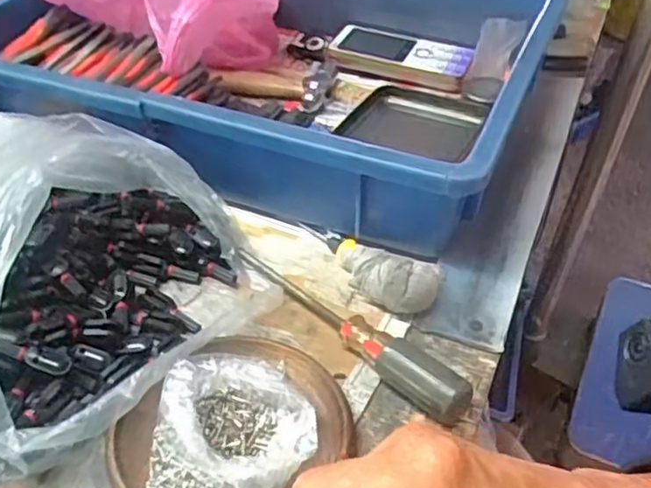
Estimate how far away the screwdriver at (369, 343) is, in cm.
36.3
